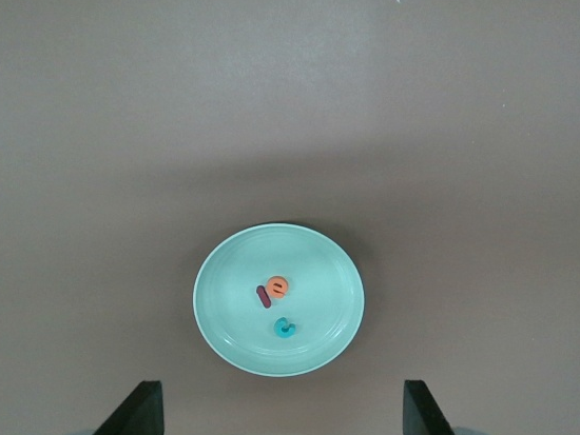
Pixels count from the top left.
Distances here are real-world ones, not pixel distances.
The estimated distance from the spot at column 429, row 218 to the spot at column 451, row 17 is 21.3 centimeters.
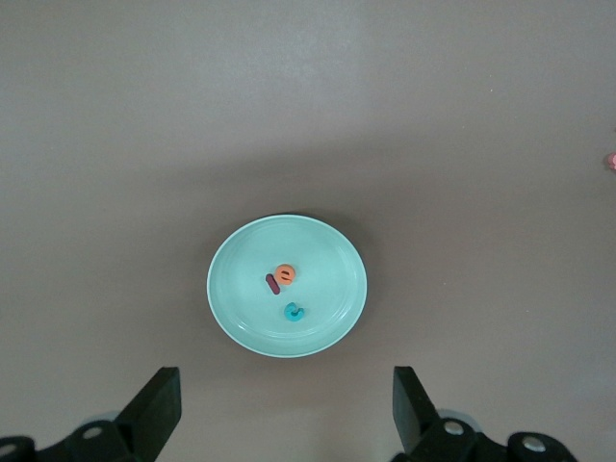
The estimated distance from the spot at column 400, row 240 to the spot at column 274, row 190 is 17.2 centimeters.
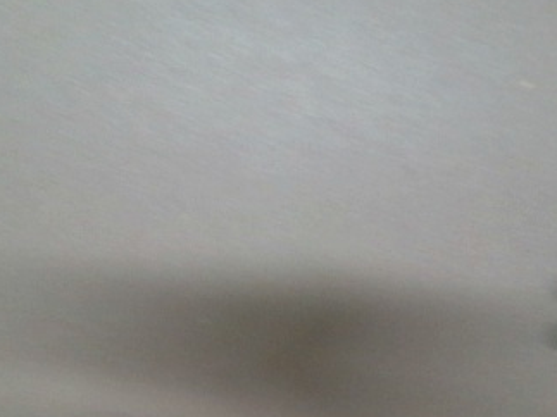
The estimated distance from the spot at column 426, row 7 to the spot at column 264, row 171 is 6.5 centimeters.
